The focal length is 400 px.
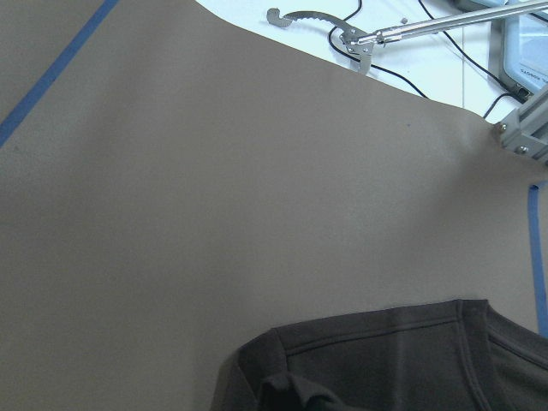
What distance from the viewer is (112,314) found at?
0.22 m

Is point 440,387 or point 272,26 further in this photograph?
point 272,26

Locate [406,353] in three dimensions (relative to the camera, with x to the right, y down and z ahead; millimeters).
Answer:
(84, 93, 255)

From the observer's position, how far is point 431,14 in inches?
25.09

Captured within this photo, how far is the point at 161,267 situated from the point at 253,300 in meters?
0.06

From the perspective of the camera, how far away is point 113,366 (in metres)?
0.21

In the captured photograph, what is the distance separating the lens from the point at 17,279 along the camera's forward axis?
0.22m

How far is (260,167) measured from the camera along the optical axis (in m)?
0.30

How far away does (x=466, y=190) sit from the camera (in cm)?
33.5

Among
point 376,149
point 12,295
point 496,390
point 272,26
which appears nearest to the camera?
point 12,295

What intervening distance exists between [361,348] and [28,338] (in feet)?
0.62

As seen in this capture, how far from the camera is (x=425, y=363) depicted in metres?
0.26

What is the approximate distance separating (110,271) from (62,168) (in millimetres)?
78

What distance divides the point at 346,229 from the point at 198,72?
0.17 m

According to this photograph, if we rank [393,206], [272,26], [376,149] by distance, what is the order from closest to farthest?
[393,206]
[376,149]
[272,26]

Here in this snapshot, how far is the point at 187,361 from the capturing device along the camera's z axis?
22.2cm

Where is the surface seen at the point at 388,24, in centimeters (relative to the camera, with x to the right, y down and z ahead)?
(17.2, -27.8, 60.2)

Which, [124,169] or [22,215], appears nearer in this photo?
[22,215]

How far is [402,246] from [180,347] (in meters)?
0.17

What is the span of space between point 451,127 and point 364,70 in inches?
7.46

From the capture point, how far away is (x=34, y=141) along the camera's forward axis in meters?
0.26

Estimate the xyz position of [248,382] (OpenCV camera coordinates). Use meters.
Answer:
(-0.014, 0.098, 0.224)

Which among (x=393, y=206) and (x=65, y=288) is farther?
(x=393, y=206)
